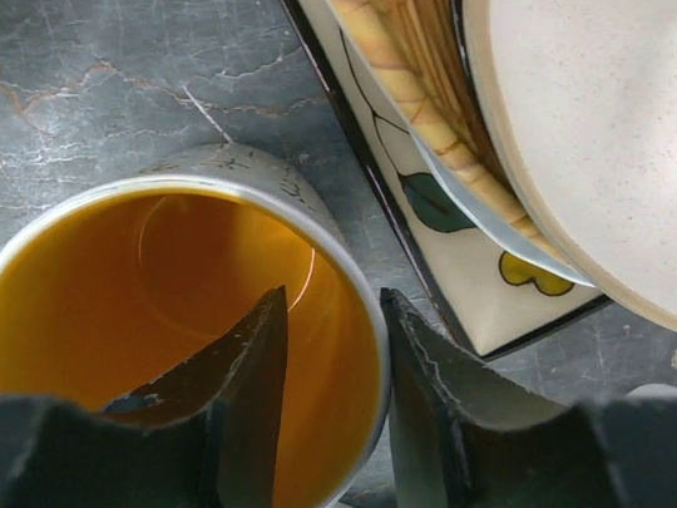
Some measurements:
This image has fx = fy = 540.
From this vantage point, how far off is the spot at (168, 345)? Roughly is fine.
approximately 20 cm
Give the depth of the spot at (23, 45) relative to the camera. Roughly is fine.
approximately 20 cm
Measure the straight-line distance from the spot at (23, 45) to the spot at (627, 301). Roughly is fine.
approximately 22 cm
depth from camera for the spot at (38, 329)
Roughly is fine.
approximately 13 cm
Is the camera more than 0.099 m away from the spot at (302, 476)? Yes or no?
yes
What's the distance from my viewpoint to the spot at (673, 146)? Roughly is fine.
approximately 13 cm
